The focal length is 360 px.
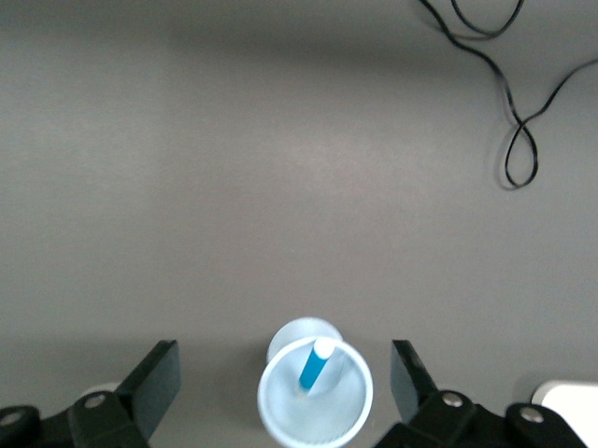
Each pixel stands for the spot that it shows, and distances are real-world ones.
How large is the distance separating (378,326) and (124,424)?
0.324 metres

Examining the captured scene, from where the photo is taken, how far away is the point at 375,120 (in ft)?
1.289

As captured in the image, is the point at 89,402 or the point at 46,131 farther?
the point at 46,131

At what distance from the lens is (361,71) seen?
0.395 metres

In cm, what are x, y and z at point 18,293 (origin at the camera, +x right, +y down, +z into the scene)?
(-27.8, 6.7, 35.2)

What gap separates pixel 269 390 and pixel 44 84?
0.371 meters

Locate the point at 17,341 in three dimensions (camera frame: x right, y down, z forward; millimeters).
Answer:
(-277, 113, 349)

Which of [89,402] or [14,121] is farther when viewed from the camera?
[14,121]

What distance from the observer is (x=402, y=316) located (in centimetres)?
38.5

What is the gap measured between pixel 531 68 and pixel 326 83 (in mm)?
240

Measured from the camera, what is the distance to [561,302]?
15.86 inches

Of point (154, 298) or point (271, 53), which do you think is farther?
point (271, 53)

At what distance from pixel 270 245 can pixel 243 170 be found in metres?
0.083

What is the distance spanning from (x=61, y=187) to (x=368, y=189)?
315 millimetres

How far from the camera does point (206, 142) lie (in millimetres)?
375

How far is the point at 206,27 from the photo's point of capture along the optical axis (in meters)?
0.381

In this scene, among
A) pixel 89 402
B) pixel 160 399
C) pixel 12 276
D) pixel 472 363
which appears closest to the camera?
pixel 89 402

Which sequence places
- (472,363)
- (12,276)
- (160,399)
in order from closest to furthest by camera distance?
1. (160,399)
2. (12,276)
3. (472,363)

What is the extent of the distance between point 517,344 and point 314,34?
16.07 inches

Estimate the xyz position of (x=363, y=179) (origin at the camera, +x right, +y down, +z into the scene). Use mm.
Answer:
(67, -49, 389)

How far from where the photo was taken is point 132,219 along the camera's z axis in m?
0.365

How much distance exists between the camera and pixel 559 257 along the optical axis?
40.5 cm

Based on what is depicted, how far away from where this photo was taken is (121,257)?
0.362m
